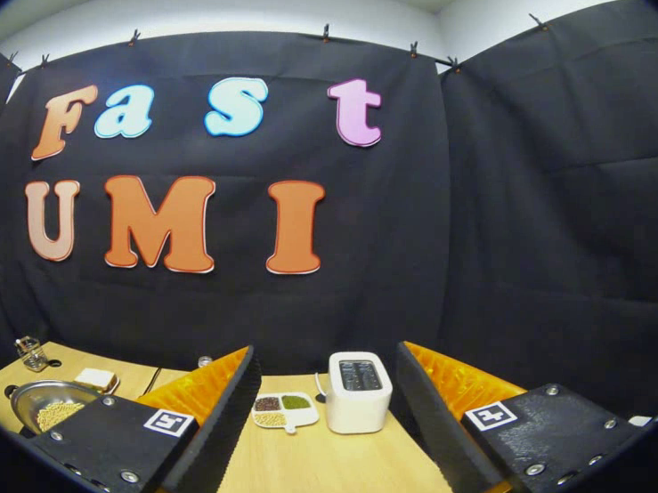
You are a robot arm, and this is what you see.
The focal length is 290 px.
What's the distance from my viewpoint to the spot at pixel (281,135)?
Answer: ~30.7 in.
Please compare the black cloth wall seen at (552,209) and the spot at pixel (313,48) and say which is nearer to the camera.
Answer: The black cloth wall seen at (552,209).
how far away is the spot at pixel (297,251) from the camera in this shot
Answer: ~32.6 in.
